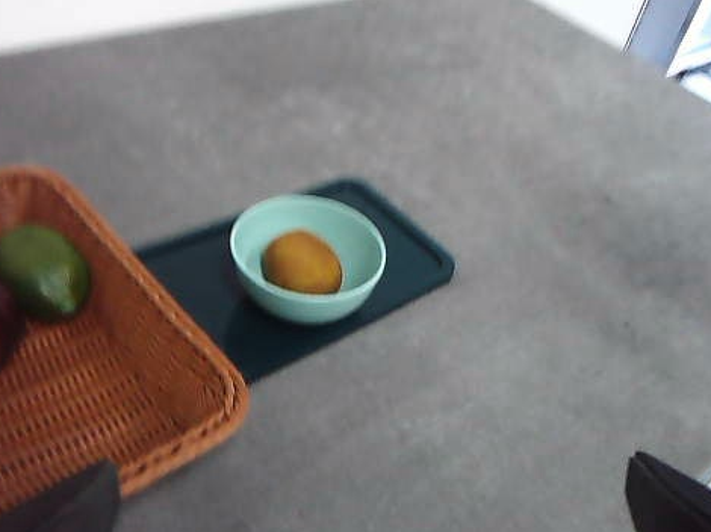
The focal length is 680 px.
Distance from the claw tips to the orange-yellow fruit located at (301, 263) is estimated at 0.41m.
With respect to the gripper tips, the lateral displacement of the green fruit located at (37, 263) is 0.23m to the left.
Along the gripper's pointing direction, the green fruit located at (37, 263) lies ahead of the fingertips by 0.34m.
